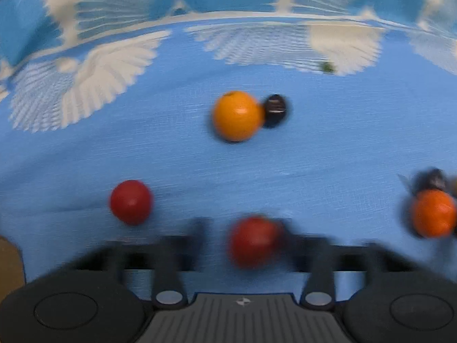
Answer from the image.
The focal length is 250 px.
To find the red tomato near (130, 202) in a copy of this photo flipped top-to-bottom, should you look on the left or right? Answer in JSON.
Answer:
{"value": "left"}
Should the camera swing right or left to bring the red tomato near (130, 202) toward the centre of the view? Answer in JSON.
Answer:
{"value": "left"}
